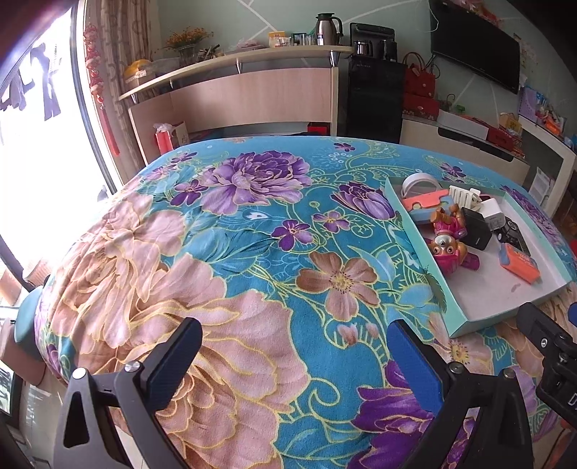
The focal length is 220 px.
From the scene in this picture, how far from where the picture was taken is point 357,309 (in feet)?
0.59

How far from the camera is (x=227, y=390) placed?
13.8cm

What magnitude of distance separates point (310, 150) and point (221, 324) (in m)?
0.37

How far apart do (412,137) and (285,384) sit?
151.1cm

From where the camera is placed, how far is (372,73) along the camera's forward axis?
0.87 metres

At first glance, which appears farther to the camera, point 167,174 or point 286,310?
point 167,174

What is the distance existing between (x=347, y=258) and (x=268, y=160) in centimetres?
27.4

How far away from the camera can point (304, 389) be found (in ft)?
0.45

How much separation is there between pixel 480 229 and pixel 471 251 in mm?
32

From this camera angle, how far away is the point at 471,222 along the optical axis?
21.1cm

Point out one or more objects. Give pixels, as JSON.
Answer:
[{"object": "bright window", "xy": [39, 152]}]

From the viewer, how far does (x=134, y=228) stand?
26.8 cm

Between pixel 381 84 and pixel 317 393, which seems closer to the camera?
pixel 317 393

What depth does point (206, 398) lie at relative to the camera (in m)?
0.13

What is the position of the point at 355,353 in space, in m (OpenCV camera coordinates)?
(0.048, 0.075, 0.153)

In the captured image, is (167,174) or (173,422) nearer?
(173,422)

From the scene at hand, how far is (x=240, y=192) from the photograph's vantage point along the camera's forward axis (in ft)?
1.04

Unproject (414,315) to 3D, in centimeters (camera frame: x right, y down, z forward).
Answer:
(10.8, 5.4, 16.9)
